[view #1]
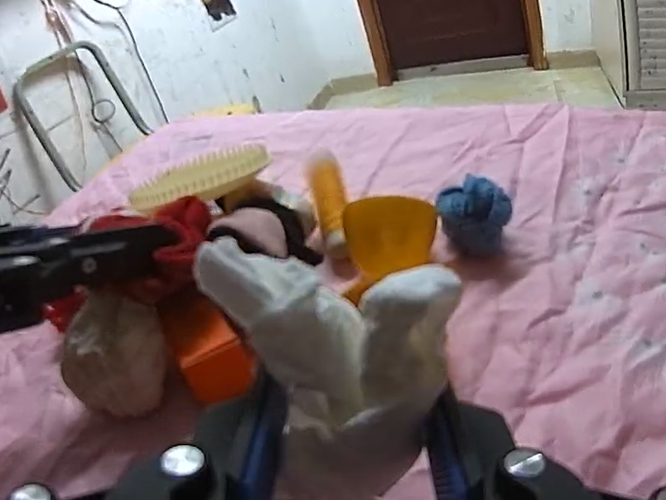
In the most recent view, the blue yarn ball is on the right.
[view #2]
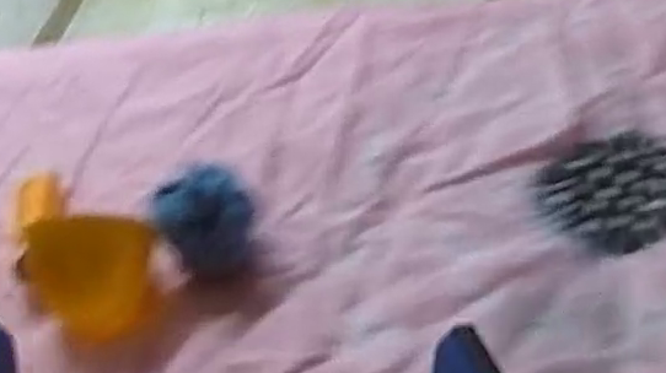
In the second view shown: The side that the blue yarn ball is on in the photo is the left.
